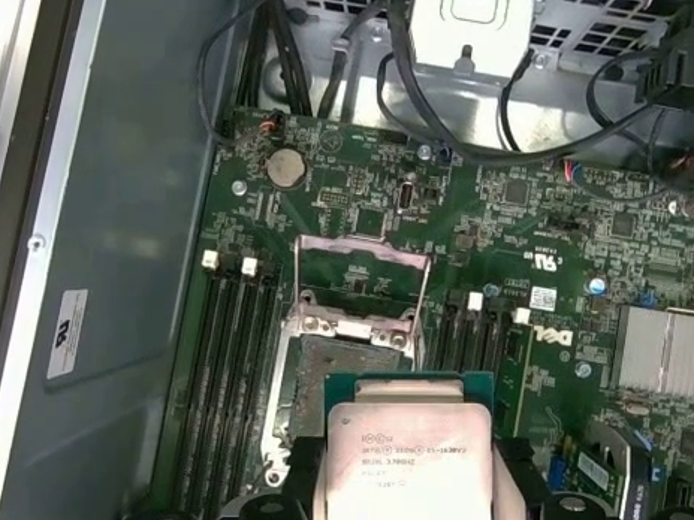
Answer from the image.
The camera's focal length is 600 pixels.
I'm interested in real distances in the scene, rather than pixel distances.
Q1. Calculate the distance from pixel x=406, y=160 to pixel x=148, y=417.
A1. Roughly 0.19 m in a straight line.

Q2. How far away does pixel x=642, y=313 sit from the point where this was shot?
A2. Roughly 0.30 m.

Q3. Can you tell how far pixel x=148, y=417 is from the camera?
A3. Roughly 0.31 m from the viewpoint.

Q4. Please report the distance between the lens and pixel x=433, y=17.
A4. Maybe 0.23 m.

